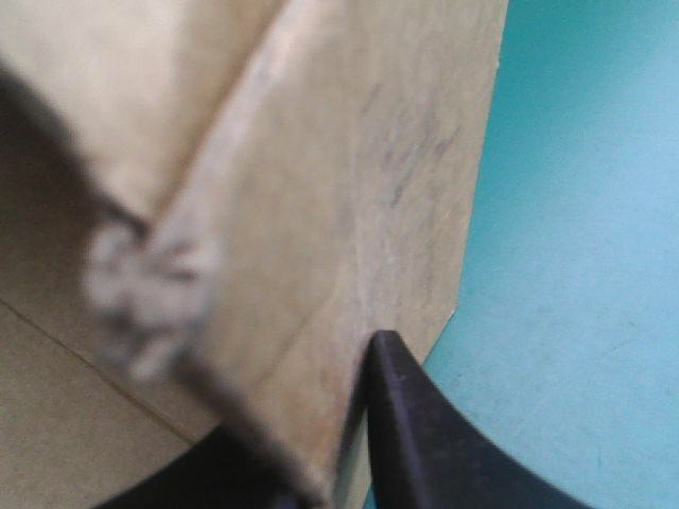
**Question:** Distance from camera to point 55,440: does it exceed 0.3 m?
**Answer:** No.

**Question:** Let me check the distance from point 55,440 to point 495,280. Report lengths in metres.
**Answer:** Approx. 0.191 m.

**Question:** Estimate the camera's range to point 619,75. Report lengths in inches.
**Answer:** Approx. 10.8 in.

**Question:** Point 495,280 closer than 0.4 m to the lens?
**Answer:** Yes.

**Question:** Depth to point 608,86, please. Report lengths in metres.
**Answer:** Approx. 0.273 m.

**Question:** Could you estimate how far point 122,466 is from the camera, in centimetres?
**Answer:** Approx. 20.3 cm.

